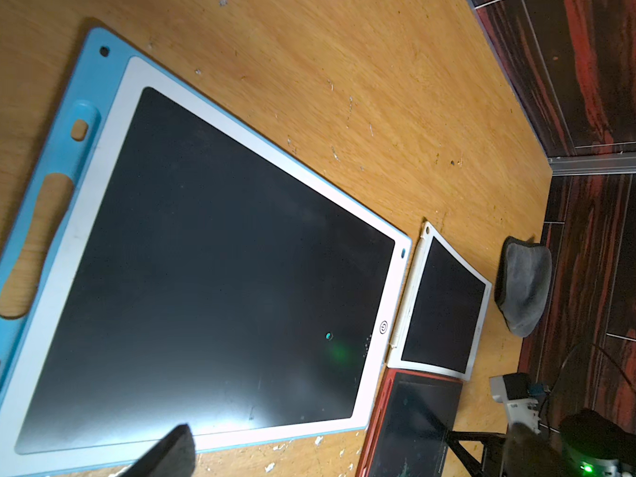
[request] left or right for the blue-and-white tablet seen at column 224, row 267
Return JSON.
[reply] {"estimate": "left"}
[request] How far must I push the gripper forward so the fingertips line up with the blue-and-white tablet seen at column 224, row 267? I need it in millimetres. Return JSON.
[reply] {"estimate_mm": 114}
